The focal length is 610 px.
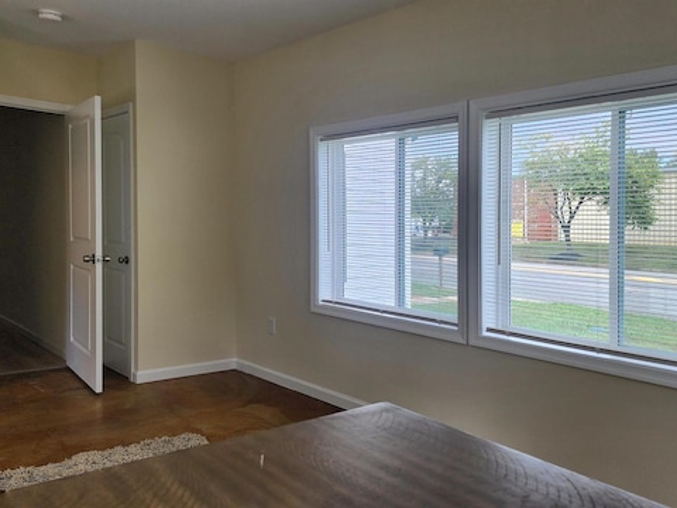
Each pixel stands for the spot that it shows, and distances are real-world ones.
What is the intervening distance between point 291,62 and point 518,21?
6.23 feet

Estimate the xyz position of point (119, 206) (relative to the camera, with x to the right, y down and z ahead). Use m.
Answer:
(-1.68, -0.36, 4.78)

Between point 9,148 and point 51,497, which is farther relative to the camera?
point 9,148

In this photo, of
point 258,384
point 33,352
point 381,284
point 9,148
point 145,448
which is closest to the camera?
point 145,448

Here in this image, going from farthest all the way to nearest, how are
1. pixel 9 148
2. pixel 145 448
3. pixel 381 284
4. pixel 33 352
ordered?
1. pixel 9 148
2. pixel 33 352
3. pixel 381 284
4. pixel 145 448

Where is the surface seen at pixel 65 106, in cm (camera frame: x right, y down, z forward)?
(-211, -114, 484)

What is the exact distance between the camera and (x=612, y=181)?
2.58 m

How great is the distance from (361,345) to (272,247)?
116cm

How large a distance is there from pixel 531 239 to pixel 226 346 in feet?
9.48

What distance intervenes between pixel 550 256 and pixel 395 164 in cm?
118

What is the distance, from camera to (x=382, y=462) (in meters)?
1.07

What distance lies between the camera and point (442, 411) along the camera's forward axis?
129 inches

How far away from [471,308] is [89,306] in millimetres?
2698

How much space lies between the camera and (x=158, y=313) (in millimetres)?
4663

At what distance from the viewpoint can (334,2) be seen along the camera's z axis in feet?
11.5

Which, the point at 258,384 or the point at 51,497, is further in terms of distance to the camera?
the point at 258,384

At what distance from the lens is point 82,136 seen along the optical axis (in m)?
4.44

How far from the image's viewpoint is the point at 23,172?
6281mm

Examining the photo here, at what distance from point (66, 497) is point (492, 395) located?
94.9 inches

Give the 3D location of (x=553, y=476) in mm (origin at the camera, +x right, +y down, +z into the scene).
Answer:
(358, 369, 1010)

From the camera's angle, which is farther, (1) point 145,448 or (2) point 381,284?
(2) point 381,284

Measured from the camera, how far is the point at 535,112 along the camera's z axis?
112 inches

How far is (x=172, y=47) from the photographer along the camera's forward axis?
4.55 metres
